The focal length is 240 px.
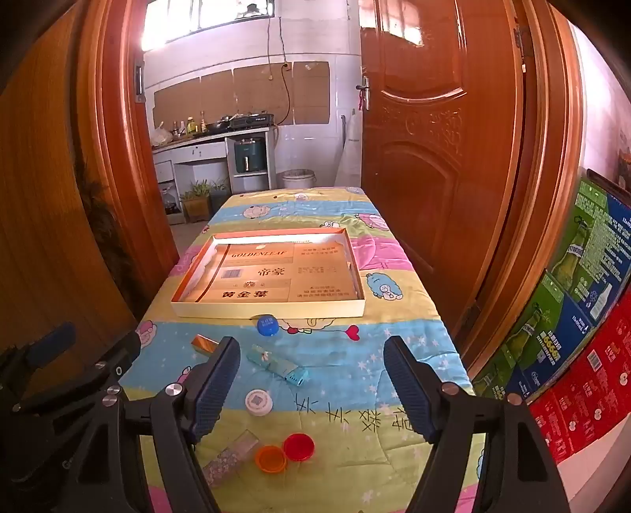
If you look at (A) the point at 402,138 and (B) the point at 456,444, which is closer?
(B) the point at 456,444

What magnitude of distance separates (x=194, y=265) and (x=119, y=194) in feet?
0.667

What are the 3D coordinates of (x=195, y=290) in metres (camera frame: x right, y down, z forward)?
(-0.211, 0.027, 0.398)

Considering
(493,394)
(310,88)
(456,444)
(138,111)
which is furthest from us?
(310,88)

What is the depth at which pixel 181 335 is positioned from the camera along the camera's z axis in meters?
0.323

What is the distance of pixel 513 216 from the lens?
0.461m

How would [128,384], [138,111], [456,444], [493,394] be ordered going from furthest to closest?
[493,394] > [138,111] > [128,384] > [456,444]

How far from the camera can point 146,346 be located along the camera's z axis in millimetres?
300

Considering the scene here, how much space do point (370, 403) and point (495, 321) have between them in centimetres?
57.8

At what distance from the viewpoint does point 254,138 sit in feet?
5.610

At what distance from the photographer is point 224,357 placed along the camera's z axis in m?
0.096

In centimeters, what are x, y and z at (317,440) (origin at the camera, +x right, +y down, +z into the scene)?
(0.5, 17.1, 21.0)

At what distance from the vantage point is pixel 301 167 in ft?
7.109

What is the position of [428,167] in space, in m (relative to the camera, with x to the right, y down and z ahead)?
(0.396, -0.372, 0.708)

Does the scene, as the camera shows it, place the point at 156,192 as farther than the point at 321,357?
Yes

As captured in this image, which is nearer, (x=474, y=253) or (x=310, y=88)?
(x=474, y=253)

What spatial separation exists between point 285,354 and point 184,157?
196.1 cm

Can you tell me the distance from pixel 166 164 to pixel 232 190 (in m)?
0.650

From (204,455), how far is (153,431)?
0.207 meters

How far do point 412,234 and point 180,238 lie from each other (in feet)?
5.618

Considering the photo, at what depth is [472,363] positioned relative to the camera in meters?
0.671

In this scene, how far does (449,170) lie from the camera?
2.019ft

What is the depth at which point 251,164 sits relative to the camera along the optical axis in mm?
1816
